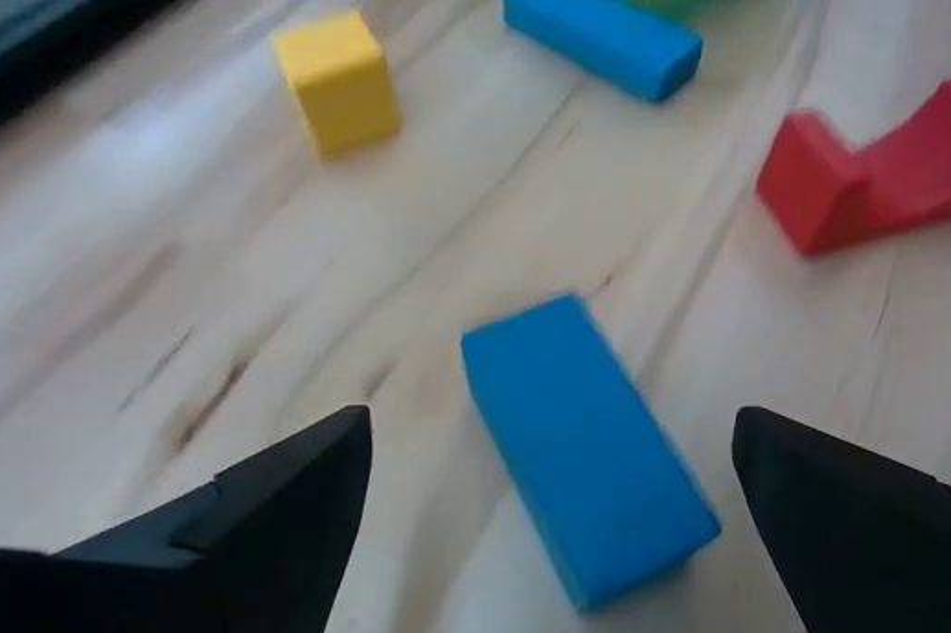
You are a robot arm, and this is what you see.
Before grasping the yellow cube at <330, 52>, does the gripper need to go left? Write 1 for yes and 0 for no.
1
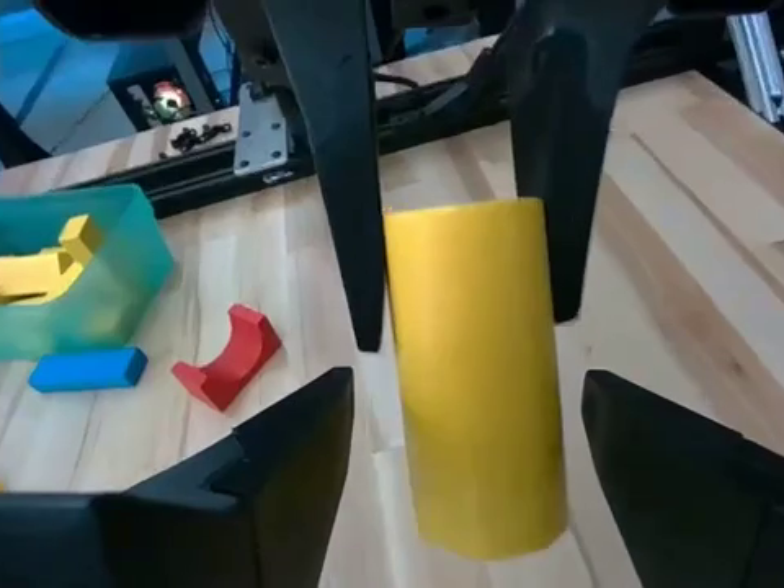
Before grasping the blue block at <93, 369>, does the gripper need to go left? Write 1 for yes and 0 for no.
1
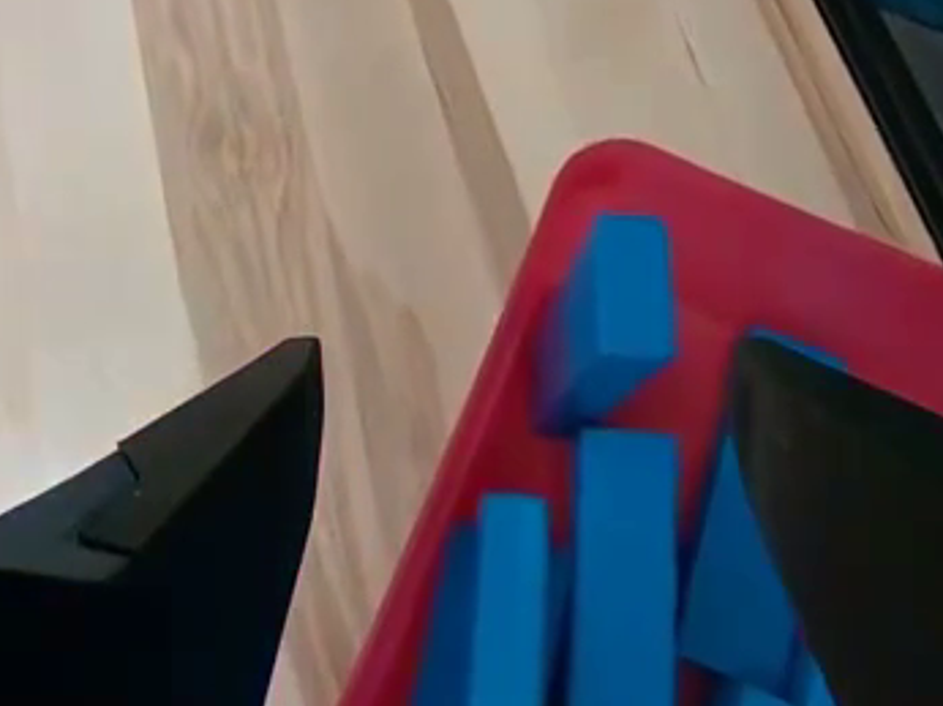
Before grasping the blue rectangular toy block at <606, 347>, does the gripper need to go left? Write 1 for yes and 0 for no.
0
